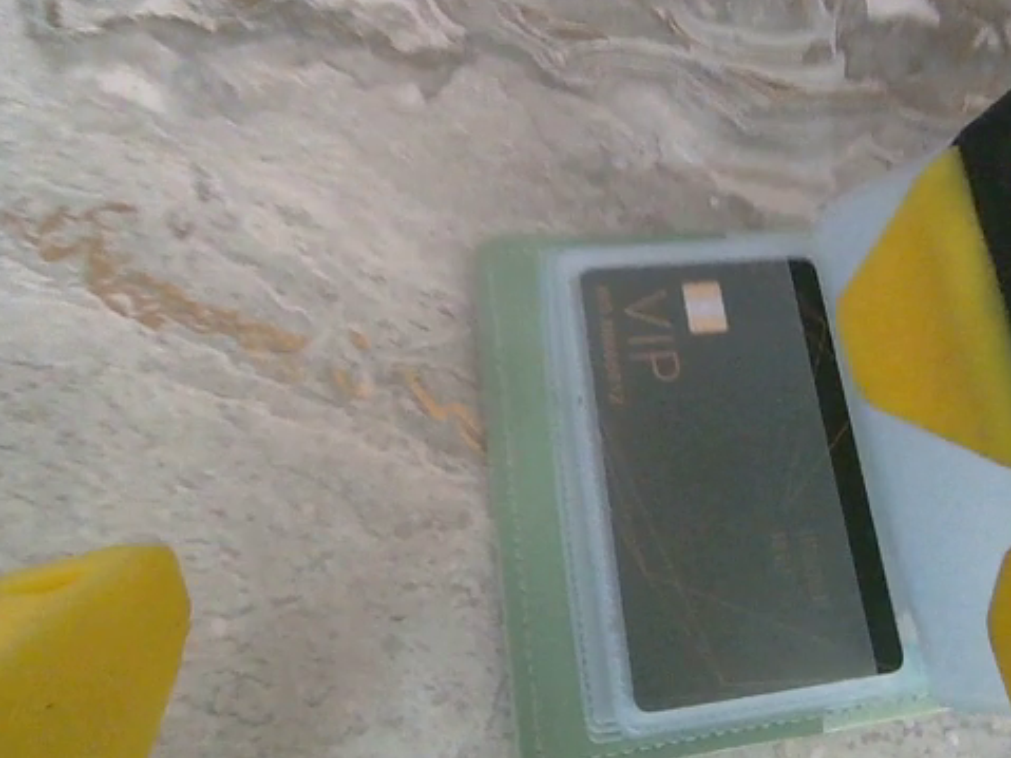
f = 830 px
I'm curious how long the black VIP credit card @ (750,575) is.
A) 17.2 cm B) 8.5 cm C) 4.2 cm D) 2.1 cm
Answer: B
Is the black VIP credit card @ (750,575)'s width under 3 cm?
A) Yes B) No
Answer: B
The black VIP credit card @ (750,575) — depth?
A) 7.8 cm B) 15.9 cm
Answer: B
